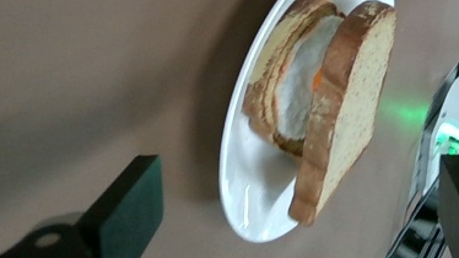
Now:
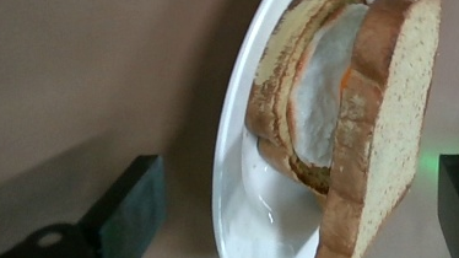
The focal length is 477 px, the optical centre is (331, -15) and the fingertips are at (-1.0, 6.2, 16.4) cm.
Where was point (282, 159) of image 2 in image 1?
[267, 135]
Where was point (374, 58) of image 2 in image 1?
[338, 71]
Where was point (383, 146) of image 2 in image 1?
[343, 129]
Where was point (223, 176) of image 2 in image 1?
[226, 153]
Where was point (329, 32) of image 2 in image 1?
[306, 42]
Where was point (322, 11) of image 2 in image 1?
[300, 27]
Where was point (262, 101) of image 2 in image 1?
[253, 96]
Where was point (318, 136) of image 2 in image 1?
[295, 119]
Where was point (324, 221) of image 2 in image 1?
[297, 181]
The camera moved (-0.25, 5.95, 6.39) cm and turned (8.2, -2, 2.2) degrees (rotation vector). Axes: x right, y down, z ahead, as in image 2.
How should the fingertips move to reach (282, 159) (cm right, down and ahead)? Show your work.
Same point in image 1: (267, 135)
Lens distortion: small
Without the rotation = (267, 135) rotated by (-8.2, 2, -2.2) degrees = (288, 216)
Shift in y = 216 - 159 = 57 px
Pixels from centre = 216 - (-15) = 231 px
Depth = (focal length × move down - pixels from centre × move ahead) / shift = (477 × 5.95 - 231 × 6.39) / 57 = (2838.15 - 1476.09) / 57 = 1362.06 / 57 = 23.9 cm
Right of the camera = (x - centre x) × depth / focal length = (282 - 331) × 23.9 / 477 = -2.5 cm
Down from the camera = (y - centre y) × depth / focal length = (159 - (-15)) × 23.9 / 477 = 8.7 cm
From the fingertips = (right, down, depth) - fingertips = (-2.5, 8.7, 23.9) - (-1.0, 6.2, 16.4) = (-1.5, 2.5, 7.5) cm
Would closing now pinch that exact spot? no
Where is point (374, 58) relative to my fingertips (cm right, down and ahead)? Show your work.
Same point in image 1: (338, 71)
Lens distortion: small
Without the rotation = (338, 71) rotated by (-8.2, 2, -2.2) degrees = (360, 143)
Shift in y = 143 - 58 = 85 px
Pixels from centre = 143 - (-15) = 158 px
Depth = (focal length × move down - pixels from centre × move ahead) / shift = (477 × 5.95 - 158 × 6.39) / 85 = (2838.15 - 1009.62) / 85 = 1828.53 / 85 = 21.5 cm
Right of the camera = (x - centre x) × depth / focal length = (374 - 331) × 21.5 / 477 = 1.9 cm
Down from the camera = (y - centre y) × depth / focal length = (58 - (-15)) × 21.5 / 477 = 3.3 cm
From the fingertips = (right, down, depth) - fingertips = (1.9, 3.3, 21.5) - (-1.0, 6.2, 16.4) = (2.9, -2.9, 5.1) cm
Would closing now pinch that exact spot? no
